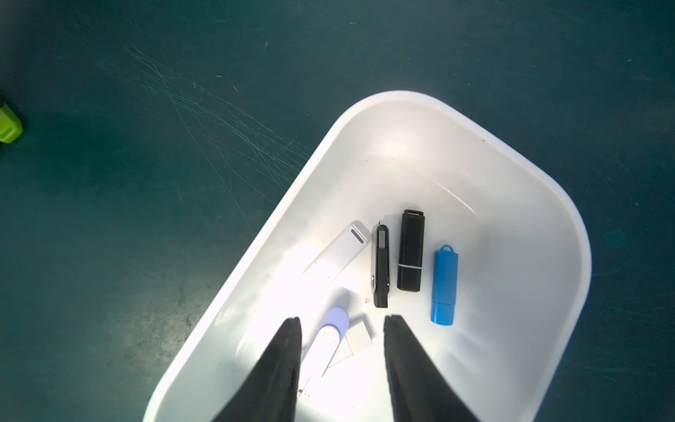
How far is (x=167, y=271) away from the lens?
0.185 meters

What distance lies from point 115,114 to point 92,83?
34 mm

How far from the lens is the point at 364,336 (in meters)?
0.184

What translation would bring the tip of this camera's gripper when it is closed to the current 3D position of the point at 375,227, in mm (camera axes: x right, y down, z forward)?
(31, -32, 95)

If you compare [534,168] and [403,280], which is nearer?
[534,168]

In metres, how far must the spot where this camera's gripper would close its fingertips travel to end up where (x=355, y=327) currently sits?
0.098

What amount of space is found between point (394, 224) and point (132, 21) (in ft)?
0.933

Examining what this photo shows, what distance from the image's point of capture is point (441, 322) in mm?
185

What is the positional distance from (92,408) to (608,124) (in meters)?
0.480

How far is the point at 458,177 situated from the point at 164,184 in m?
0.237

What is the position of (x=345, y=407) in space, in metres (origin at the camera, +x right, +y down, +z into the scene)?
(0.007, 0.144, 0.179)

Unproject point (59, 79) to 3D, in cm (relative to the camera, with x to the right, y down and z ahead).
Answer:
(-23.4, -9.7, 19.9)

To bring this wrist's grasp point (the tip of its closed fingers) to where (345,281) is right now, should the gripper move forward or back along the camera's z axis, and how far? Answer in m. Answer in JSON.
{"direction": "forward", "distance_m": 0.094}

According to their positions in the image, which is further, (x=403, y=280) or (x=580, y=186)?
(x=580, y=186)

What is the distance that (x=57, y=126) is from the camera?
19.4 cm

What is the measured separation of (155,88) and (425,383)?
0.868ft

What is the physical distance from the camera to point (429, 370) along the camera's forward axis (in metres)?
0.066

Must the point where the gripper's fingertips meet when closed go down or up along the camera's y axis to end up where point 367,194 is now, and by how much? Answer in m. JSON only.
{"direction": "up", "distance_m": 0.057}

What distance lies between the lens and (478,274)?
0.637ft

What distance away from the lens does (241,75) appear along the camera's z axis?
20.9 cm

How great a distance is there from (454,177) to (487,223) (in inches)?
1.86

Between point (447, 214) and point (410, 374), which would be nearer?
point (410, 374)

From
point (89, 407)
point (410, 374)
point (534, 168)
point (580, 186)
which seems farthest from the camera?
point (580, 186)

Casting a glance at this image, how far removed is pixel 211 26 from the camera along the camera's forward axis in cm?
21.3

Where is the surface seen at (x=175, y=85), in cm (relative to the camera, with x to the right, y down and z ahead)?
(-13.9, -9.4, 20.4)

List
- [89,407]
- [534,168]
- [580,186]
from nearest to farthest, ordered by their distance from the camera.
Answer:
1. [534,168]
2. [89,407]
3. [580,186]

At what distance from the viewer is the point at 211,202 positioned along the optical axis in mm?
193
